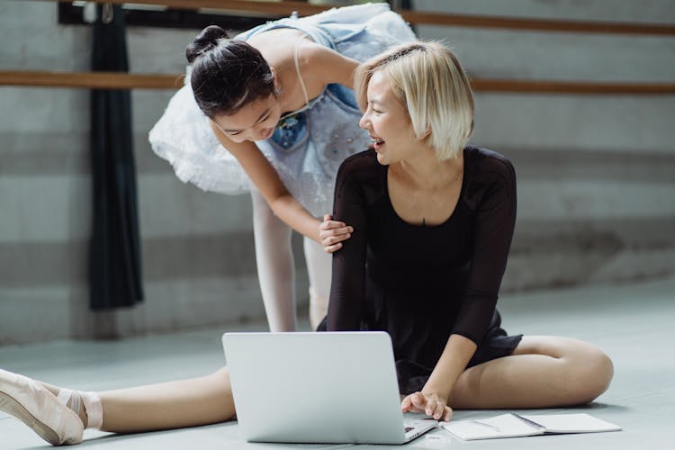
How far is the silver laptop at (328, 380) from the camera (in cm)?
321.8
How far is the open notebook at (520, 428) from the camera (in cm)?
333.9
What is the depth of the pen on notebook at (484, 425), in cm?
335.9
